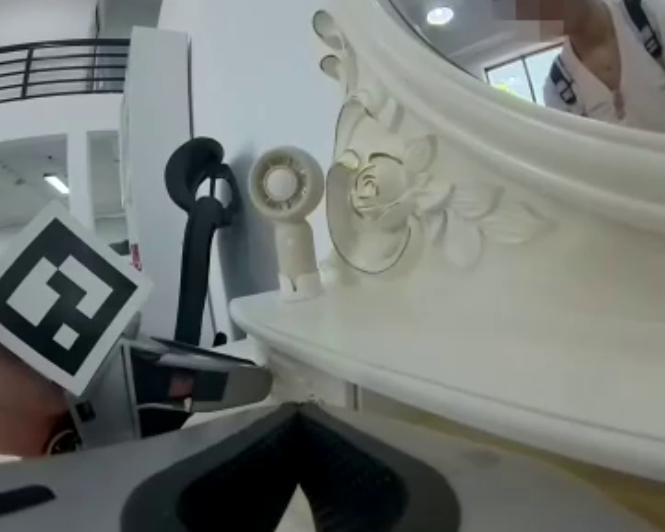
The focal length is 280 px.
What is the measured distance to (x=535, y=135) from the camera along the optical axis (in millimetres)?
142

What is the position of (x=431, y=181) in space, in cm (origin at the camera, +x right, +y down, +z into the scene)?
(8.1, -6.9, 21.9)

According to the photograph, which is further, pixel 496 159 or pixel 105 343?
pixel 496 159

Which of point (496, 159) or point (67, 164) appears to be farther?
point (67, 164)

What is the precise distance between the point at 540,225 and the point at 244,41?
0.687 meters

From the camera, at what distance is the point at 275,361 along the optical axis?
20.9 cm

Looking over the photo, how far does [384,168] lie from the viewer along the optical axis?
0.782 ft

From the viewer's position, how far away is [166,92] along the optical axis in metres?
0.916

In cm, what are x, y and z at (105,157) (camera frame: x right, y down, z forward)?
(-260.7, -131.0, 251.8)

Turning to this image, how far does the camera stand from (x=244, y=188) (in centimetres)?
61.6

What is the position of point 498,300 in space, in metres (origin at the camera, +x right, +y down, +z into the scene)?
(0.122, 0.025, 0.191)

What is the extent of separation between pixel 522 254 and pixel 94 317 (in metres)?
0.247

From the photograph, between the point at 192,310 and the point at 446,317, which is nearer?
the point at 446,317

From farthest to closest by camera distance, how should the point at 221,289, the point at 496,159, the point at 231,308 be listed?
the point at 221,289
the point at 231,308
the point at 496,159

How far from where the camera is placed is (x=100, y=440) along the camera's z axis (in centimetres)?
9.2

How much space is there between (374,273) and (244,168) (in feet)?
1.523

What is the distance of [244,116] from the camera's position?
0.572 meters

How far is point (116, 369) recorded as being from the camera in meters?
0.102

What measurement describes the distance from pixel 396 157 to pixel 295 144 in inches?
9.33

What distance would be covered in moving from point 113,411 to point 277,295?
21.1cm

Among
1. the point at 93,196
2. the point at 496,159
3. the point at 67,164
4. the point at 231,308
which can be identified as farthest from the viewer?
the point at 93,196

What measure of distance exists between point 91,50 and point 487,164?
14.346ft

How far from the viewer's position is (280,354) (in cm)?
20.2
